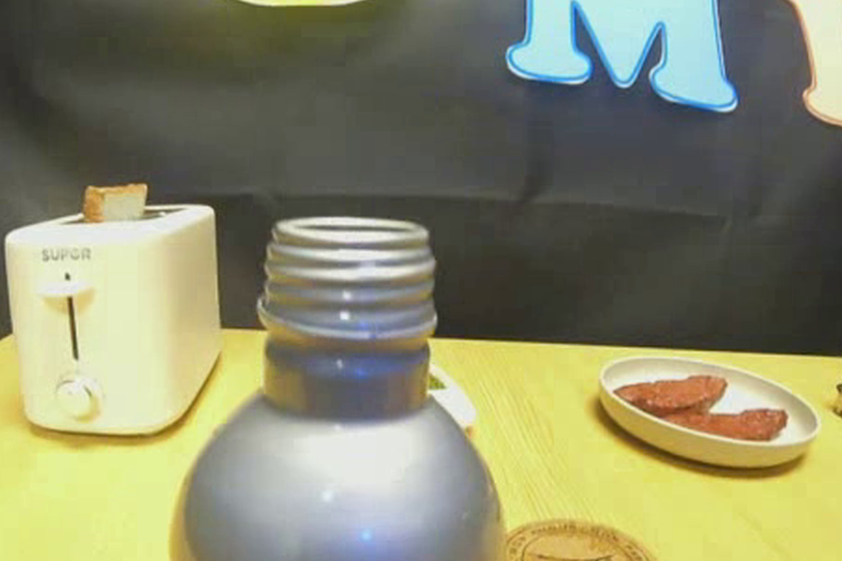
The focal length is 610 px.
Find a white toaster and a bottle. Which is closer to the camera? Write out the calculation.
White toaster: at (114, 281), depth ≈ 36.2 cm
Bottle: at (337, 547), depth ≈ 9.0 cm
Compare the depths: 9.0 < 36.2
Closer: bottle
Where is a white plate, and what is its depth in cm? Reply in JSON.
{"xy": [757, 392], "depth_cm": 46.1}
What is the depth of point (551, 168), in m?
0.646
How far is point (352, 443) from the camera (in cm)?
9.7
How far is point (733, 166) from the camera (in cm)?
63.8
